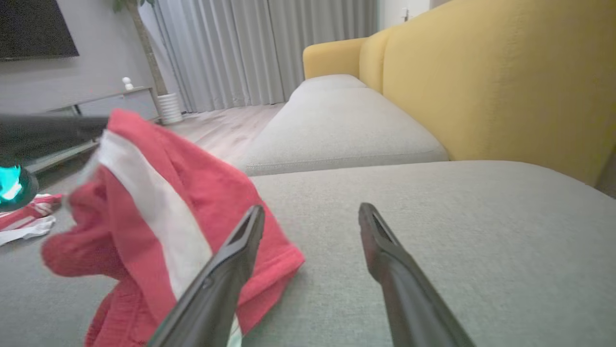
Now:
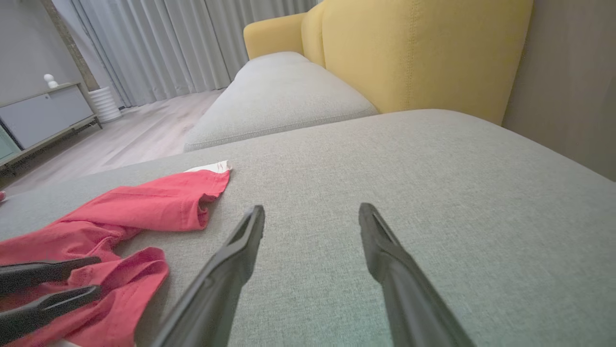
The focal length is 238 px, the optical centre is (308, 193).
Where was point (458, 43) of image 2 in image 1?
[558, 90]
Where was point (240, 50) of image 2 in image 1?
[297, 68]
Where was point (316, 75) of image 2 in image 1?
[376, 103]
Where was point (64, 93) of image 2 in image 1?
[137, 95]
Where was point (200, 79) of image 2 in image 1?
[257, 93]
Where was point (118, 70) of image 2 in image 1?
[186, 79]
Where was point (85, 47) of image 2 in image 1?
[161, 57]
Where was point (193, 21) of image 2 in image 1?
[257, 40]
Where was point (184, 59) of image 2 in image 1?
[244, 73]
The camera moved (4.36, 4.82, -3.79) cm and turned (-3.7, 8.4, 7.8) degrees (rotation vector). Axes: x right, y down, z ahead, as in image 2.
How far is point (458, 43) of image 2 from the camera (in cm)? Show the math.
Same point in image 1: (558, 90)
Lens distortion: too large to triangulate
Depth by eye ≈ 50.3 cm
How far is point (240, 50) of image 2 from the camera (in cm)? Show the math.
Same point in image 1: (297, 68)
Lens distortion: small
Corrected for the turn = (297, 68) rotated by (3.7, -8.4, -7.8) degrees = (241, 50)
Disparity in x = 241 − 240 = 1 px, too small to triangulate
Depth by eye ≈ 327.2 cm
